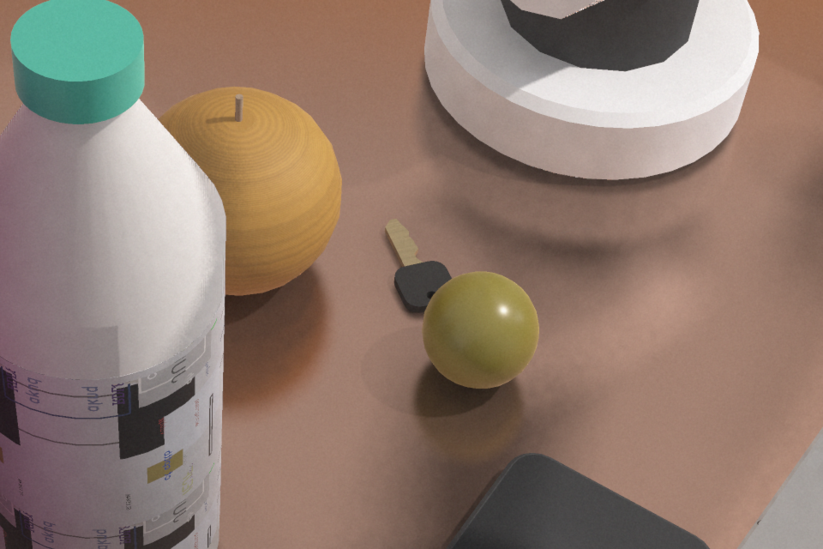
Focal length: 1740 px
* **the bottle located at (x=105, y=300) camera distance (inches):** 16.5
* **the bottle located at (x=105, y=300) / the ball located at (x=480, y=329) distance (inches):** 7.1
* **nearer the camera, the spot at pixel (x=10, y=509) or the ball located at (x=480, y=329):** spot at pixel (x=10, y=509)
